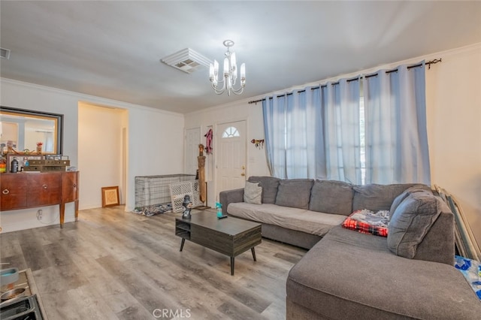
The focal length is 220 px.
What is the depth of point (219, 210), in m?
2.885
